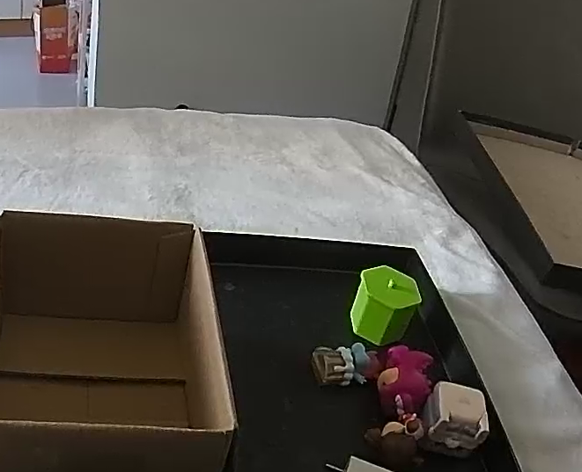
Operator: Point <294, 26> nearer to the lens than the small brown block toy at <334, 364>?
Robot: Nope
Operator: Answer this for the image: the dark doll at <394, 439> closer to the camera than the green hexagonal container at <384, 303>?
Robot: Yep
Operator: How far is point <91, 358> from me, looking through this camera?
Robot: 18.3 inches
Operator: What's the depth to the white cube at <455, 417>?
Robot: 18.2 inches
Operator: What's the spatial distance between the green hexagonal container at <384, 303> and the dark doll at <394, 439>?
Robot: 5.1 inches
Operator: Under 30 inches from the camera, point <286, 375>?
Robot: Yep
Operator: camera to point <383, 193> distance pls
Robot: 32.8 inches
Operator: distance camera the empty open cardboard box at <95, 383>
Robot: 17.6 inches
